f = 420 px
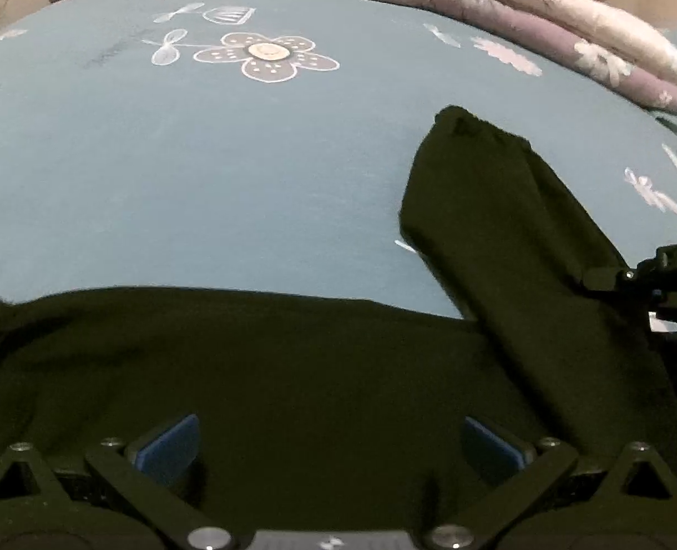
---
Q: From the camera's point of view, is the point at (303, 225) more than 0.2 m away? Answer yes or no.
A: Yes.
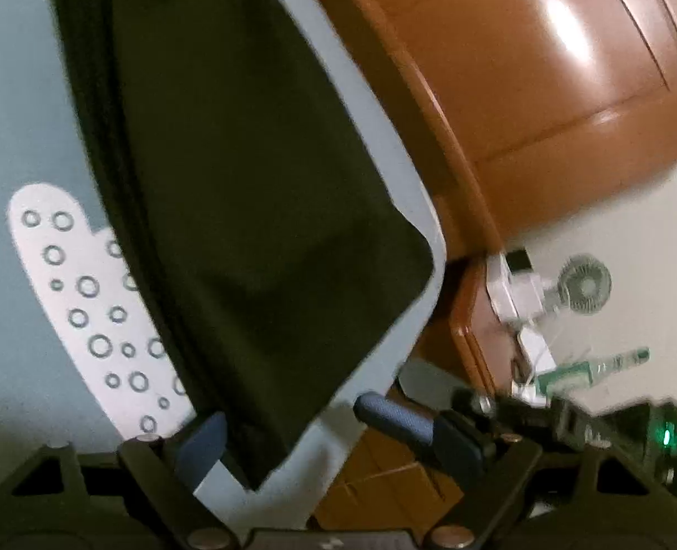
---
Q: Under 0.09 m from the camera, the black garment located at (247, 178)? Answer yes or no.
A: No.
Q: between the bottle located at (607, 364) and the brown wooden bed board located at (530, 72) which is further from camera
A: The bottle.
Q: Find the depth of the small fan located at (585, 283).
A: 0.670 m.
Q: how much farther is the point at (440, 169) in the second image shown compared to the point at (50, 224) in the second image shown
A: 0.454 m.
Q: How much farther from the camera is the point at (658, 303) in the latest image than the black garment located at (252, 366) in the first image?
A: 0.478 m.
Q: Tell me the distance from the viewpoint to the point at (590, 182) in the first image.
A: 0.414 m.
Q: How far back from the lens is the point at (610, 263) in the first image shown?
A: 0.275 m.
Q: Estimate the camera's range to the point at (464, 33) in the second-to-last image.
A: 0.728 m.
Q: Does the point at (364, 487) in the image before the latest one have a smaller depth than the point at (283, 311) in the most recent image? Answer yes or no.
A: Yes.
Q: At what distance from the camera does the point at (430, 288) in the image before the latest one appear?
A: 0.259 m.
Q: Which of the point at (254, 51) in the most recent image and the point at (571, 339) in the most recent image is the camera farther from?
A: The point at (571, 339) in the most recent image.
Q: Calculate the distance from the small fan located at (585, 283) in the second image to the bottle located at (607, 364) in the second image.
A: 0.157 m.
